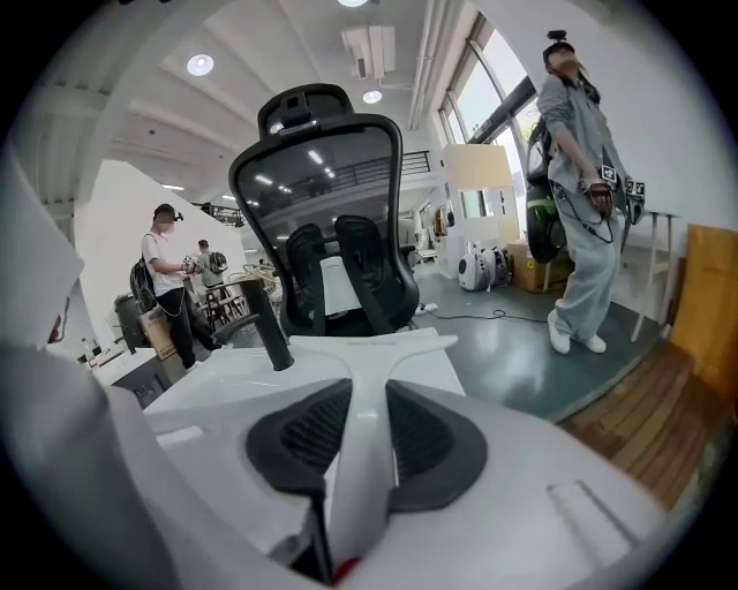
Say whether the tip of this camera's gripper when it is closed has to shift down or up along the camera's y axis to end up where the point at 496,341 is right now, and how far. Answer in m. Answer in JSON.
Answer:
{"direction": "down", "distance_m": 0.254}

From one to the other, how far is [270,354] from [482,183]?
119.18 inches

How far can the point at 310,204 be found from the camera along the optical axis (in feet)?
1.497

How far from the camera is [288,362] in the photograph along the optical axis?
30.9 cm

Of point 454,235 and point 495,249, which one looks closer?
point 495,249

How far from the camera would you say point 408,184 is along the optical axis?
4.750 meters

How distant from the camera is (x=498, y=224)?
211.9 centimetres

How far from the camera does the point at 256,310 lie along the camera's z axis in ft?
0.887

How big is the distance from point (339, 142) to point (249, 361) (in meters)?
0.598

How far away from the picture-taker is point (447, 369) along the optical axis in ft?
0.730

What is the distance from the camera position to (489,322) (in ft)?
3.866

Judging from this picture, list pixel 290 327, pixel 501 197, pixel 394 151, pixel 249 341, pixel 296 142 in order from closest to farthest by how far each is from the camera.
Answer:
pixel 296 142 → pixel 394 151 → pixel 290 327 → pixel 249 341 → pixel 501 197

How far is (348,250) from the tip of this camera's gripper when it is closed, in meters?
0.396

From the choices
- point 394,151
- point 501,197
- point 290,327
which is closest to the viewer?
point 394,151

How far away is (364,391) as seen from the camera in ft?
0.328

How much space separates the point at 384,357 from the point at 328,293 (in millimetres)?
385

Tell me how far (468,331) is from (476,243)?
1.705 meters

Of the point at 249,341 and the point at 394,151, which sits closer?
the point at 394,151

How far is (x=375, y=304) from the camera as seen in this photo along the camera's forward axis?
1.634 ft

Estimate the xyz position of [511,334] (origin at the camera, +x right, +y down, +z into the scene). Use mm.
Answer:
(943, 274, 963)

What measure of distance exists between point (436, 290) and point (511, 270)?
943 millimetres

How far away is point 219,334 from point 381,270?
0.458m

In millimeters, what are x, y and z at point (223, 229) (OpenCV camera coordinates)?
(-3752, -1635, 3481)

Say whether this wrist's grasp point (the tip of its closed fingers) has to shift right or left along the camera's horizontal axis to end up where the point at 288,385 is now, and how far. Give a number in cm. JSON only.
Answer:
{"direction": "left", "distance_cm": 13.5}

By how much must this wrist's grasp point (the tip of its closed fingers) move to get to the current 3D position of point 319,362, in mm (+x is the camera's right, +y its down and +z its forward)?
(-89, 76, 201)

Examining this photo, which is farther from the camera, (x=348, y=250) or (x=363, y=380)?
(x=348, y=250)

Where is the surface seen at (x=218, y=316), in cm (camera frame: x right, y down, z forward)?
(-227.1, 33.3, 209.3)
